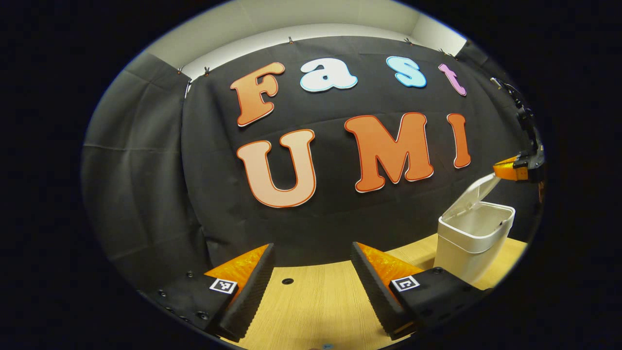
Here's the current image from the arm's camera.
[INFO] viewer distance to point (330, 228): 0.55 m
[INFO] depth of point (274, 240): 0.56 m
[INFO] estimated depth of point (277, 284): 0.47 m
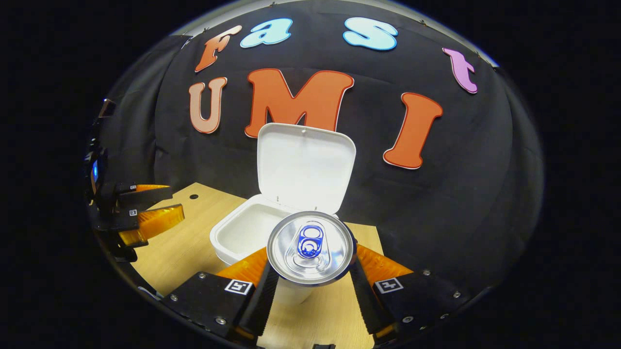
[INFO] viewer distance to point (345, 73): 0.34 m
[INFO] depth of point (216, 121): 0.51 m
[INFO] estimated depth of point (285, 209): 0.33 m
